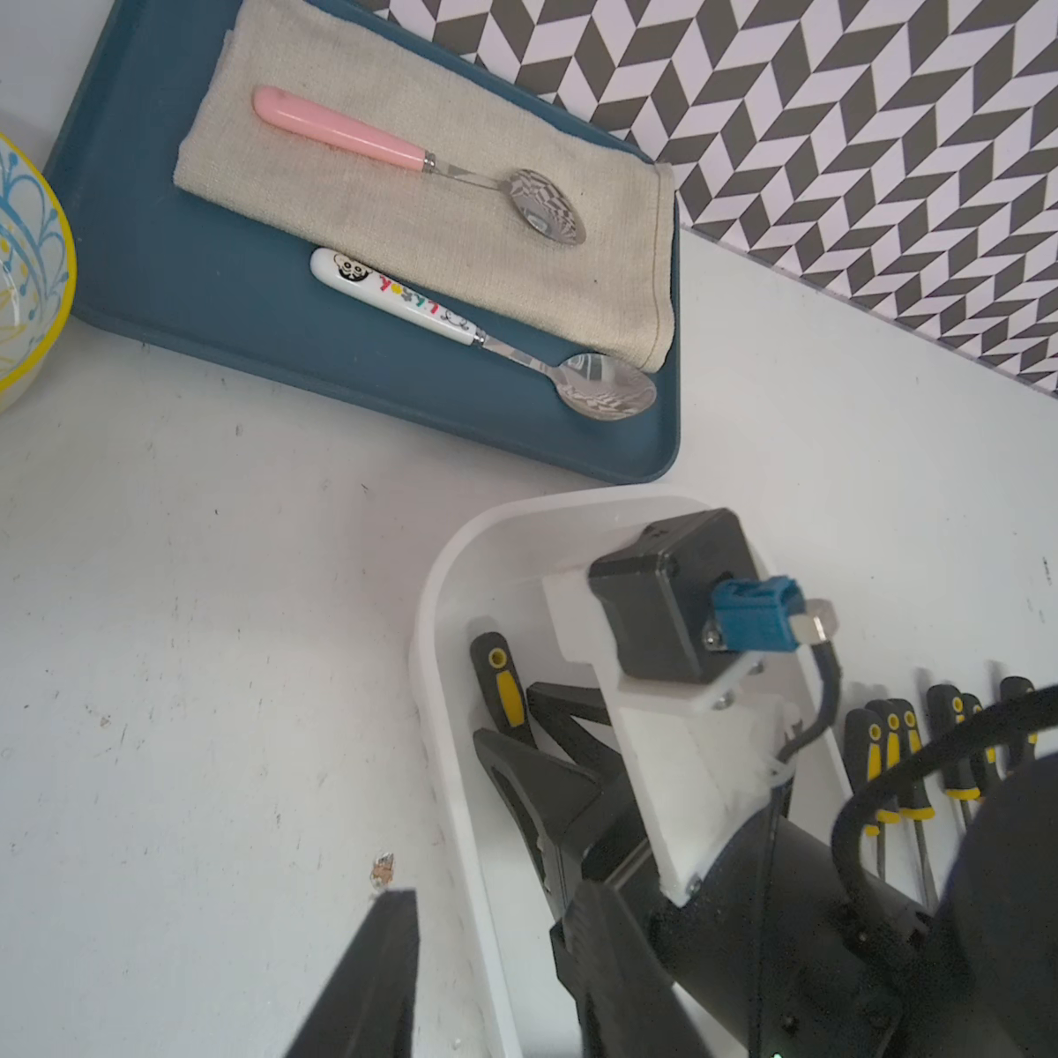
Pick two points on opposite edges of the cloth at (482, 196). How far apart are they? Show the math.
Actual size: about 27.5 cm
Edge pixels: (213, 82), (669, 275)
Size in the image = sqrt((669 - 213)^2 + (275 - 82)^2) = 495 px
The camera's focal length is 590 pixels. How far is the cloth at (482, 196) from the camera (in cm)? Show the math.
Distance from the camera = focal length * actual size / size in the image = 590 * 27.5 / 495 = 32.8 cm
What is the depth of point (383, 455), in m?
0.296
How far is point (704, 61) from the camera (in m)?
0.347
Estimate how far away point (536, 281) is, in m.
0.336
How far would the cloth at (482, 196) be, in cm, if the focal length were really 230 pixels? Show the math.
Distance from the camera = focal length * actual size / size in the image = 230 * 27.5 / 495 = 12.8 cm
